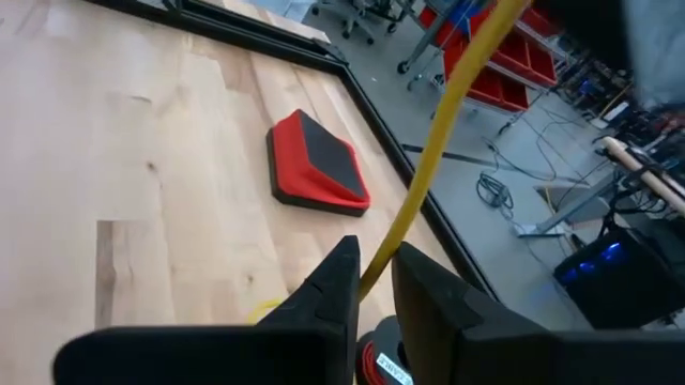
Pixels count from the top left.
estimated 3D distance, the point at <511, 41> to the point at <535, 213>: 142 cm.
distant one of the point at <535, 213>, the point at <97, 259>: The point at <535, 213>.
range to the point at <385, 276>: 36 cm.
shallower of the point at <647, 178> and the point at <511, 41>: The point at <647, 178>.
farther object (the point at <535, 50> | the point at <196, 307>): The point at <535, 50>.
